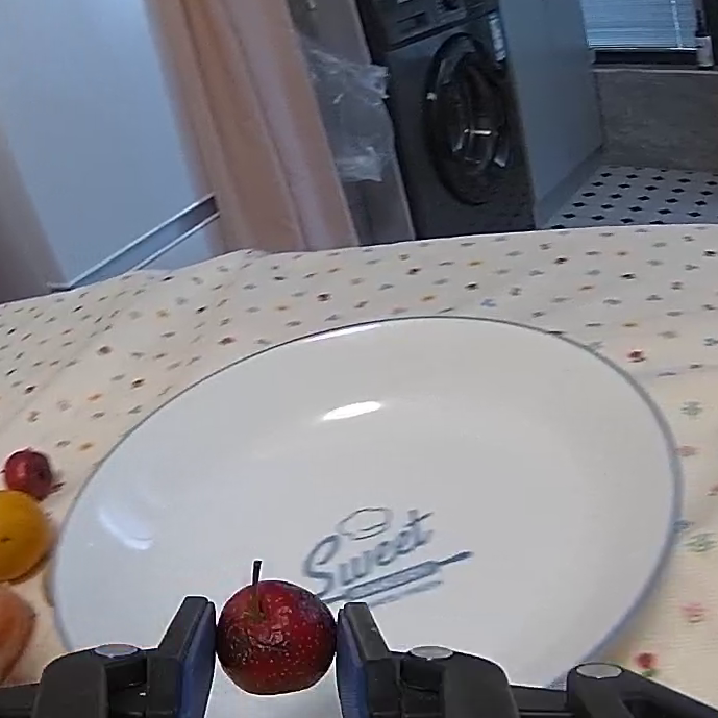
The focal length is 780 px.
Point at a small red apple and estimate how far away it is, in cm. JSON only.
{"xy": [272, 625], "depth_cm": 13.0}
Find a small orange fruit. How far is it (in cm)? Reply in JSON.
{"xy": [6, 536], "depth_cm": 30.4}
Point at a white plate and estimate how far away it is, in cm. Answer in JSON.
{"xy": [475, 479], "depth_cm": 27.9}
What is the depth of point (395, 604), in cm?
24.5
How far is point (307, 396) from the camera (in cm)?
32.6
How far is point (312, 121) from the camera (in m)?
1.294
